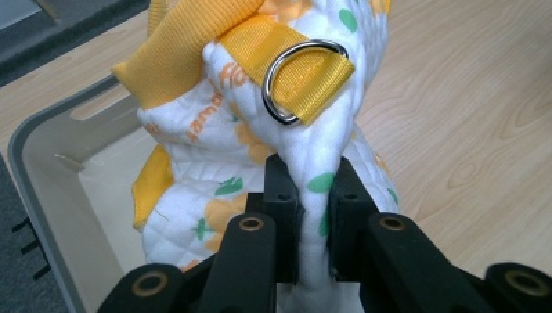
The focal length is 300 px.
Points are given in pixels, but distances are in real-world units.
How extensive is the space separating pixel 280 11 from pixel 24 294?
1173 millimetres

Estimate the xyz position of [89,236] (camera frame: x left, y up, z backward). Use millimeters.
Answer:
(190, -81, -300)

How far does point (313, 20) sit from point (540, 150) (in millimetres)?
405

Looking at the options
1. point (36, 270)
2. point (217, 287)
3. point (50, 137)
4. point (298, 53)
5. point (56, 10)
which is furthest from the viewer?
point (56, 10)

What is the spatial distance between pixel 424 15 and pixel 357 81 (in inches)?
17.21

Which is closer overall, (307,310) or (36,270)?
(307,310)

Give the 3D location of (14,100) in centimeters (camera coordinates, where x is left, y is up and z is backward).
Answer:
(35.4, 7.6, -39.9)

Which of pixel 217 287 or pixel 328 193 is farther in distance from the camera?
pixel 328 193

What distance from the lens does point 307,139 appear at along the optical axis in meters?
0.087

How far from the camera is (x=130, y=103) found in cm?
34.1

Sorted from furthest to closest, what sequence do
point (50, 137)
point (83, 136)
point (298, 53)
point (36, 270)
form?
point (36, 270) → point (83, 136) → point (50, 137) → point (298, 53)

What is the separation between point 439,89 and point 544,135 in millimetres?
131

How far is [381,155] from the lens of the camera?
0.357 metres

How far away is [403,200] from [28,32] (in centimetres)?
160.5

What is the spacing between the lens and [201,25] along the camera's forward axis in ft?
0.290

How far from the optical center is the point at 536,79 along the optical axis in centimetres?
39.3

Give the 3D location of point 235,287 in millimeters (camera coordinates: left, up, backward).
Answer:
(7, -23, -53)

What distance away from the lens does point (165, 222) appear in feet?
0.355

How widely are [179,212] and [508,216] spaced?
367mm

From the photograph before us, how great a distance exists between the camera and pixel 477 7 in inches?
17.40

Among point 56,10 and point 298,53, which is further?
point 56,10

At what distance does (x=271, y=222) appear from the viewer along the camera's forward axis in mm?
72

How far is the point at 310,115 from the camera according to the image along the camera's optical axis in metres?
0.085
